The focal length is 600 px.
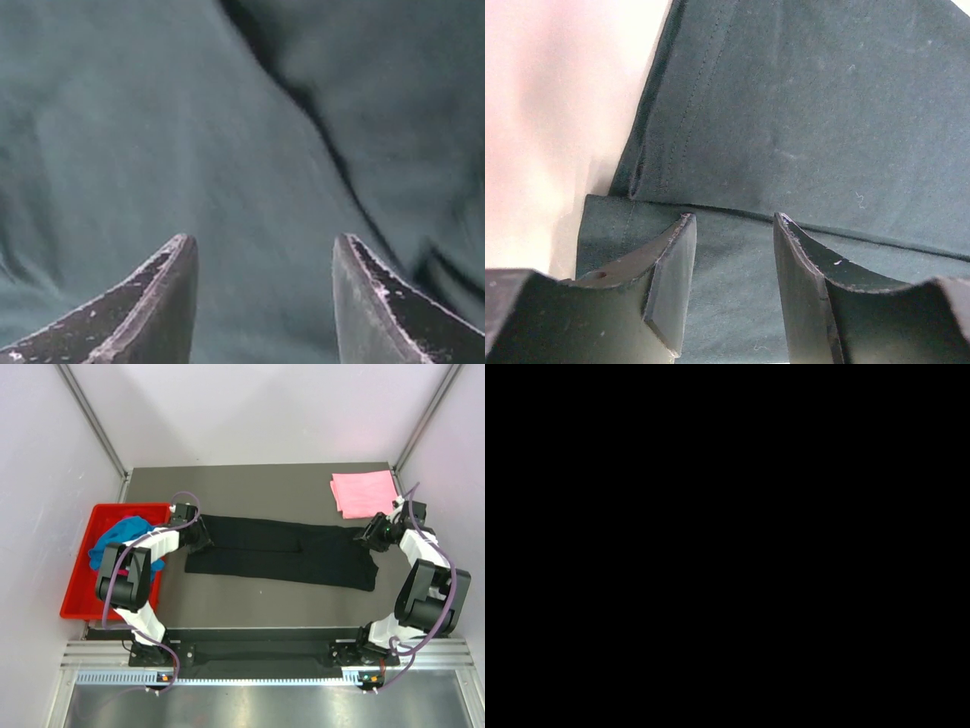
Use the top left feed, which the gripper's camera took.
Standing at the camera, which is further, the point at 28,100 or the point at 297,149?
the point at 28,100

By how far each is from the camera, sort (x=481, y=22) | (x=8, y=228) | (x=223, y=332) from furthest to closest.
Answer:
1. (x=8, y=228)
2. (x=223, y=332)
3. (x=481, y=22)

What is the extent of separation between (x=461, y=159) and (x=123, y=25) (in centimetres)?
13.9

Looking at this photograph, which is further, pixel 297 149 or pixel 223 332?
pixel 223 332

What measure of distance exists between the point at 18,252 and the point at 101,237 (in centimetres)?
4.8

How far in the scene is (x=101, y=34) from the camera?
250 millimetres

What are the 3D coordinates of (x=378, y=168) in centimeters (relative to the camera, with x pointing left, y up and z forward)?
(-4.4, 0.5, 19.2)

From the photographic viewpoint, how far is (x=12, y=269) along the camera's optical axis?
0.317 metres

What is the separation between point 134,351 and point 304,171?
0.131 meters

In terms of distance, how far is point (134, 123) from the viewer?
0.257 metres

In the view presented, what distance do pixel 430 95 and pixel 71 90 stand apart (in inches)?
6.45

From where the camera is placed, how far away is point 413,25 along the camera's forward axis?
172 millimetres

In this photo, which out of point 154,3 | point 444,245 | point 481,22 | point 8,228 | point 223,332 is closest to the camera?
point 481,22

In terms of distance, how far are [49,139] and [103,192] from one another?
0.038 m

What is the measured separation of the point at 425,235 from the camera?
191mm

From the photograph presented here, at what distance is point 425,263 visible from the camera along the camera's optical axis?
0.638ft

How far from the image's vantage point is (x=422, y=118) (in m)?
0.183

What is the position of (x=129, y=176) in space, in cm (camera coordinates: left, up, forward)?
(5.0, 0.3, 27.4)

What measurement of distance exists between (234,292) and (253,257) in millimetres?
22

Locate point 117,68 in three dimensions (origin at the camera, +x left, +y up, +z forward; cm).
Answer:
(5.1, 4.7, 25.1)

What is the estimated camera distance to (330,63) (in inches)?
7.31

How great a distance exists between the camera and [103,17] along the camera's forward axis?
0.801 ft

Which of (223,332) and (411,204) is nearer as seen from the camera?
(411,204)
